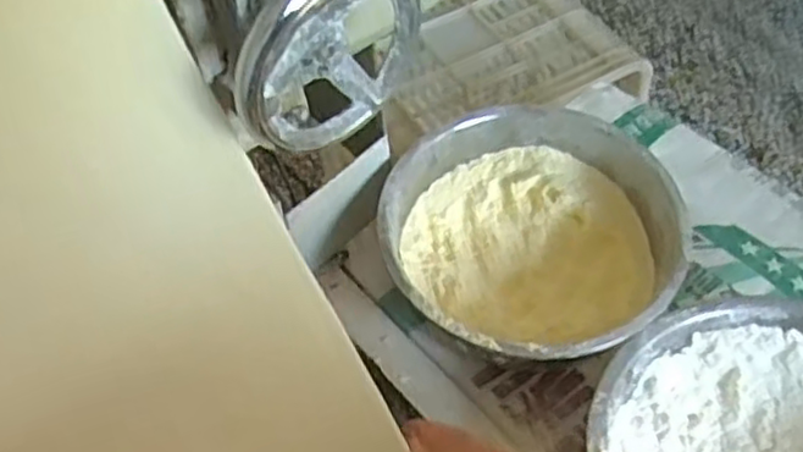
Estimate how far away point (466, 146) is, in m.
0.61
